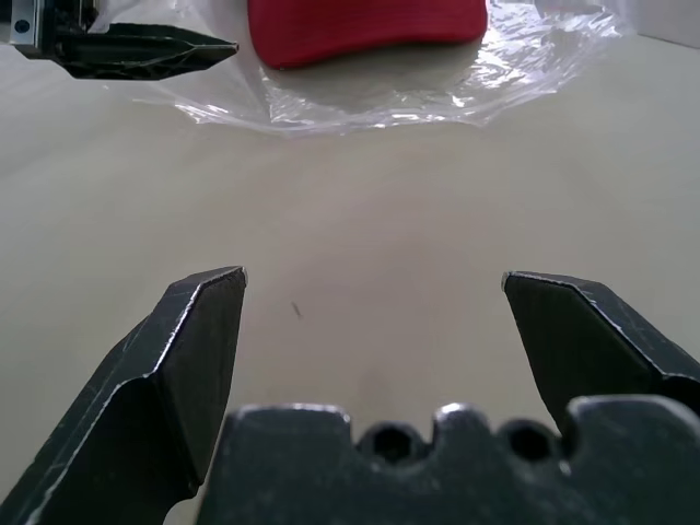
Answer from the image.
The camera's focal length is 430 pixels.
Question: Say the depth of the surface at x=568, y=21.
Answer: 278 millimetres.

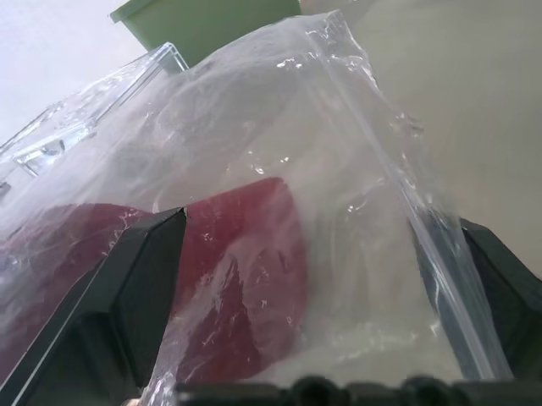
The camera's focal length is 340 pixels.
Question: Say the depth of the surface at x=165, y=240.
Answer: 86 millimetres.

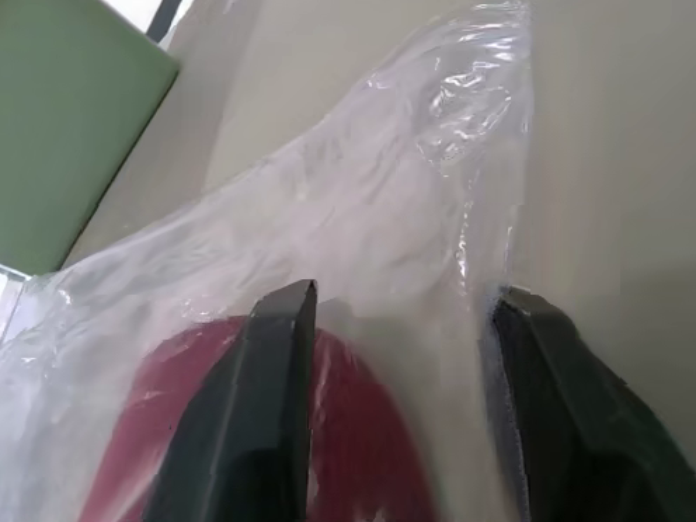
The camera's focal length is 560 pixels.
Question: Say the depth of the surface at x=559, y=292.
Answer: 87 millimetres.

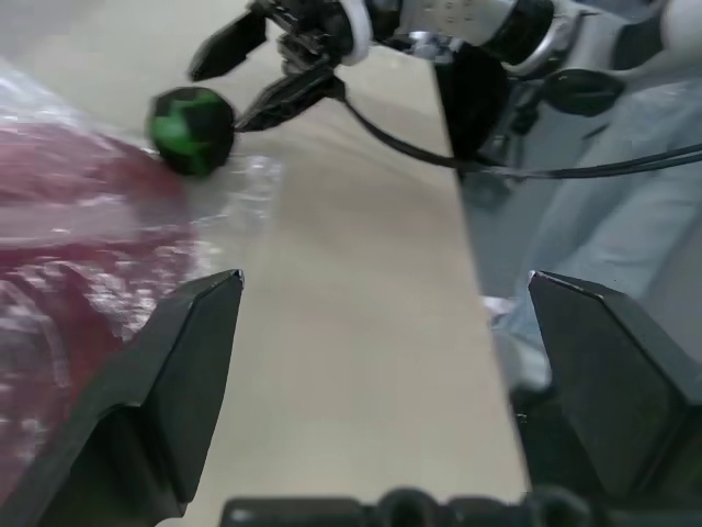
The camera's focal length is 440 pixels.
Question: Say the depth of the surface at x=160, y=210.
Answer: 263 millimetres.

